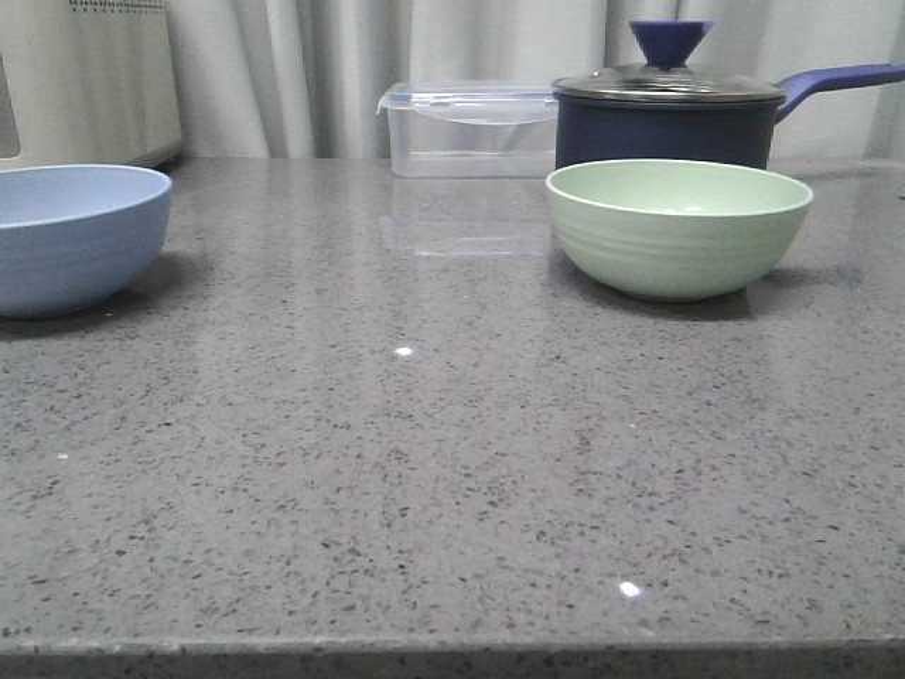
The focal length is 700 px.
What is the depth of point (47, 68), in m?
0.49
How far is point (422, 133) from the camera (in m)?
0.75
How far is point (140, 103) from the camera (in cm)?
59.2
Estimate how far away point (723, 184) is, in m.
0.41
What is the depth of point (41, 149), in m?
0.50
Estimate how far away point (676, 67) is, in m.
0.52
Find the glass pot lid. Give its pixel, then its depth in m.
(666, 44), 0.504 m
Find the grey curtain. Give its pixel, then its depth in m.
(242, 64), 0.721 m
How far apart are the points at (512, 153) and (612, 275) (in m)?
0.47
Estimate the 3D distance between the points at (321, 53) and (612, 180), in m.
0.51
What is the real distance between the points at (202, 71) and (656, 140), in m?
0.48
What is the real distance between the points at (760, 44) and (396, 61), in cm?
40.9
